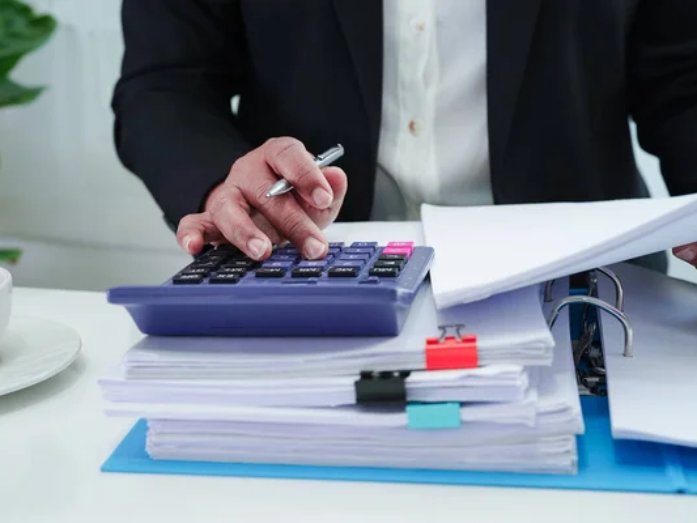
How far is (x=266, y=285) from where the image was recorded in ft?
1.63

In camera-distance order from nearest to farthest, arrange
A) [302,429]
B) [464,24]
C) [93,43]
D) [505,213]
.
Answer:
[302,429] → [505,213] → [464,24] → [93,43]

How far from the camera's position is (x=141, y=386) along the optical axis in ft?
1.62

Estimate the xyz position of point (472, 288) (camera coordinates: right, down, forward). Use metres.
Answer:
(0.07, 0.02, 0.49)

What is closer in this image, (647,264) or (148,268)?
(647,264)

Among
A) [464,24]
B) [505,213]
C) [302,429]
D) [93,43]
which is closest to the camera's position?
[302,429]

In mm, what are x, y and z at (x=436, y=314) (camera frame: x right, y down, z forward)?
(54, 33, 524)

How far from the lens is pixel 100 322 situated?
0.78 m

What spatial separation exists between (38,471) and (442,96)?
0.63 meters

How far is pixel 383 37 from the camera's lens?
0.95 meters

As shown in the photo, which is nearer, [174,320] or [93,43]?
[174,320]

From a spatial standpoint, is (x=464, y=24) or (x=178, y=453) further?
(x=464, y=24)

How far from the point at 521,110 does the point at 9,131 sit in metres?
1.44

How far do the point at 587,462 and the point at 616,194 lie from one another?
0.64m

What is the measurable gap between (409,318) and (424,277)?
0.18ft

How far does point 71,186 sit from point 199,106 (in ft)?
3.67

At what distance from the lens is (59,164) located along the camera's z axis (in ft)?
6.42

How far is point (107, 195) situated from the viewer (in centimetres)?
193

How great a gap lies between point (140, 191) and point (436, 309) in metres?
1.47

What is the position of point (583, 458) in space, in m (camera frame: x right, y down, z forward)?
(0.13, 0.11, 0.49)

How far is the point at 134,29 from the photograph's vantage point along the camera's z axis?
101 cm

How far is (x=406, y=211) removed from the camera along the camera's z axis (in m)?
1.03

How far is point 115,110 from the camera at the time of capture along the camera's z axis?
3.29 feet
